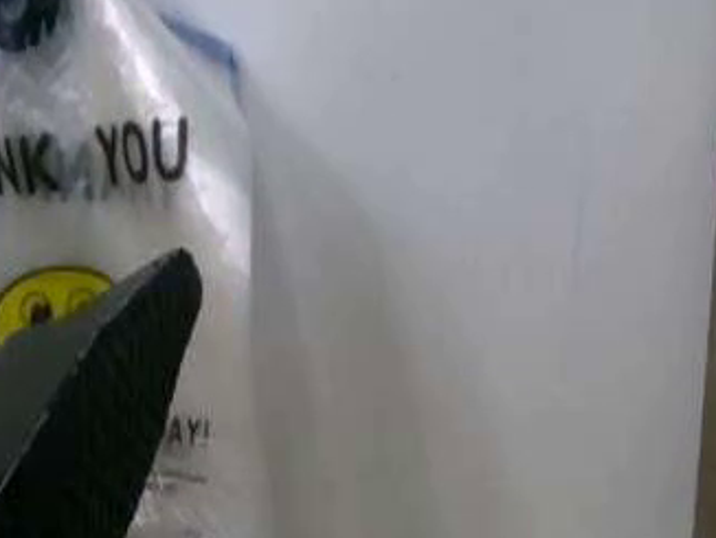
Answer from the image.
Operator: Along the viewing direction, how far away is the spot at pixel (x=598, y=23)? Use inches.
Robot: 20.8
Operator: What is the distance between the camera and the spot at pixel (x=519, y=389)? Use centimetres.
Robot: 59.1
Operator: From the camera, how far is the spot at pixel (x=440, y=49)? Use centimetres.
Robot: 52.7
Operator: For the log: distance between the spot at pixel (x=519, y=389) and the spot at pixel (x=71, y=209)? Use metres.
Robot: 0.357
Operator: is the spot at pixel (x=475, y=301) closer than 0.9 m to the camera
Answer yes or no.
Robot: yes
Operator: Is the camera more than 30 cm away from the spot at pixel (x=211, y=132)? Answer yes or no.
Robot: yes
